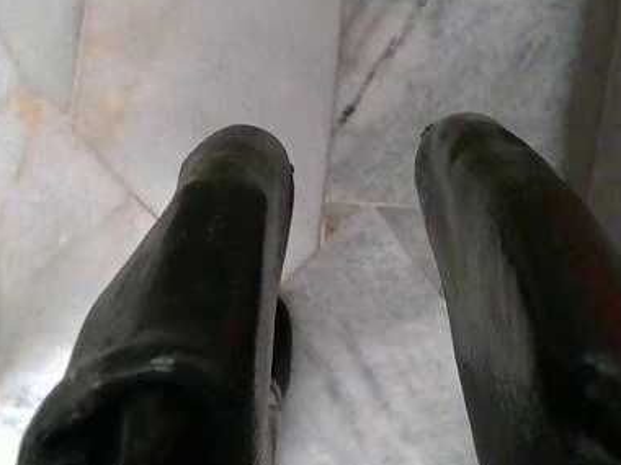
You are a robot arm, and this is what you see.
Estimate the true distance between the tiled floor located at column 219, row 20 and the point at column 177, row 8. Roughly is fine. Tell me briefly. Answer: Around 0.04 metres, point to point.
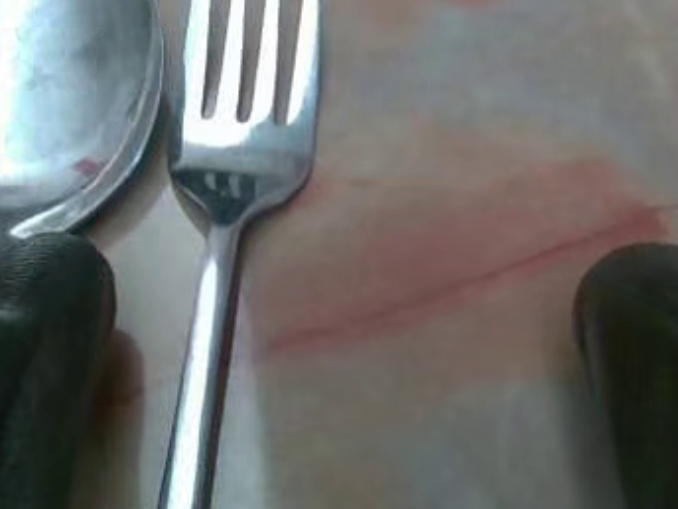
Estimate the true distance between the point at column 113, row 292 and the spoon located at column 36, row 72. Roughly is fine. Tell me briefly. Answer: Around 0.04 metres, point to point.
